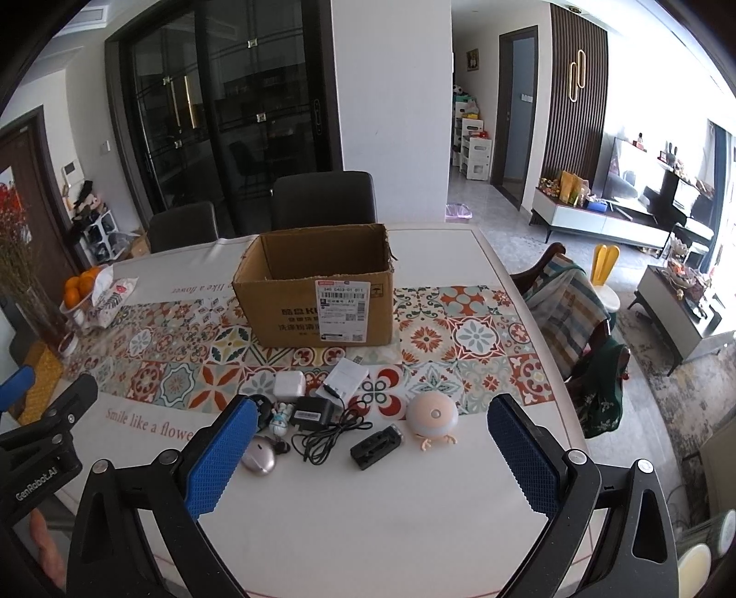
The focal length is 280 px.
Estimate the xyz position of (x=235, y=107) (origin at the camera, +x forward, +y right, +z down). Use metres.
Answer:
(1.182, -0.806, -1.232)

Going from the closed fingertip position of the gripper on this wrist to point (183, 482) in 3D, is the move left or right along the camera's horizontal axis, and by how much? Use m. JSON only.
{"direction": "left", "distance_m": 0.053}

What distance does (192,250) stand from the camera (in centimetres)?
78.4

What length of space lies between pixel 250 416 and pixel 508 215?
304.3cm

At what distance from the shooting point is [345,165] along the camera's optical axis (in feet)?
4.61

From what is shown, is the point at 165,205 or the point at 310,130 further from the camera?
the point at 165,205

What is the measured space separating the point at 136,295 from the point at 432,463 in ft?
2.92

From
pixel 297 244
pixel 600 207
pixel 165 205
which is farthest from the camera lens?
pixel 600 207

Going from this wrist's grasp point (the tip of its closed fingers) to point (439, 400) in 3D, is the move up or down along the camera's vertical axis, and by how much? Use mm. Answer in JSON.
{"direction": "down", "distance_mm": 76}

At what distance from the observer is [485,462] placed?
0.32 m

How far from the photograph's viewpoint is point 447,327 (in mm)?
499

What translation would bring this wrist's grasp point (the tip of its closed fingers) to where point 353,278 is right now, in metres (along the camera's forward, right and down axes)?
(0.234, -0.025, -0.086)

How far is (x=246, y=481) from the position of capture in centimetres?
31.2

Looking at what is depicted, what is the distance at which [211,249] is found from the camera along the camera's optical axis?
2.535 ft

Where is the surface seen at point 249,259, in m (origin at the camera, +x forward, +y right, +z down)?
(0.432, -0.204, -0.095)

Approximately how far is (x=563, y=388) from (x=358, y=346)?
0.36 metres

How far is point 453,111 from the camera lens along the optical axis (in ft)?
10.07

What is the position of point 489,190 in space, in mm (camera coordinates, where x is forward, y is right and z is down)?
(3083, 1469, -1586)

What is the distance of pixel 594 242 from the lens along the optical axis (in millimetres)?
2145

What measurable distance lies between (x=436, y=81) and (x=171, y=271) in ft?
4.84

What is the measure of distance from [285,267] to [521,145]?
3719 millimetres

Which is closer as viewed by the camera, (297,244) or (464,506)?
(464,506)

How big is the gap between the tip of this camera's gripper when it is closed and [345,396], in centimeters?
27.7

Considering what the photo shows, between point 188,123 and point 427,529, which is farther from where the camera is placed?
point 188,123

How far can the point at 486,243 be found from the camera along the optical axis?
27.93 inches

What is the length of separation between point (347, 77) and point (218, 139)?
2.828 feet

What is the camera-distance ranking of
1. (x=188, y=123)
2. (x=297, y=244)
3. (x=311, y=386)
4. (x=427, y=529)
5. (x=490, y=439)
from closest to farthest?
(x=427, y=529) → (x=490, y=439) → (x=311, y=386) → (x=297, y=244) → (x=188, y=123)
